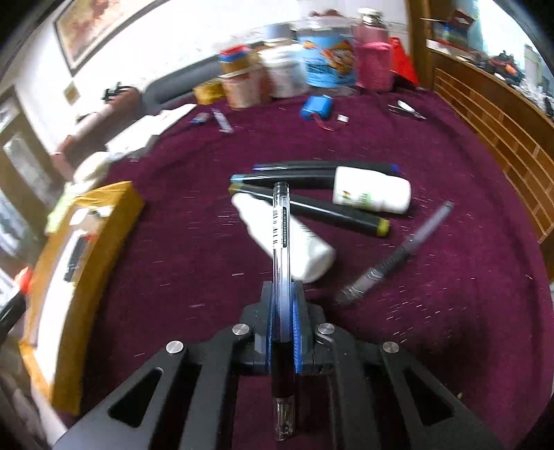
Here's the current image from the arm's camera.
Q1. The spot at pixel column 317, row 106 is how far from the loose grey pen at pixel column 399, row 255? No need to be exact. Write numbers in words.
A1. twenty-six centimetres

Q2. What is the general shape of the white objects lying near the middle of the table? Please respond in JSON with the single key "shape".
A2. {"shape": "cylindrical"}

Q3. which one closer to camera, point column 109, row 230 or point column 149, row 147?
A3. point column 109, row 230

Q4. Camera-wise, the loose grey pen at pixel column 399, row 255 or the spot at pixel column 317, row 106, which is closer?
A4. the loose grey pen

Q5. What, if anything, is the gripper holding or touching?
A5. The gripper appears to be holding a slender, dark, pen-like object with a shiny silvery section.

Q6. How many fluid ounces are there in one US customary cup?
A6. Eight fluid ounces

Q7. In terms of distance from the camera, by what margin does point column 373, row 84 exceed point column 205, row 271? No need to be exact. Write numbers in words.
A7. thirteen centimetres

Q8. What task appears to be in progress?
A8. Picking up or sorting stationery

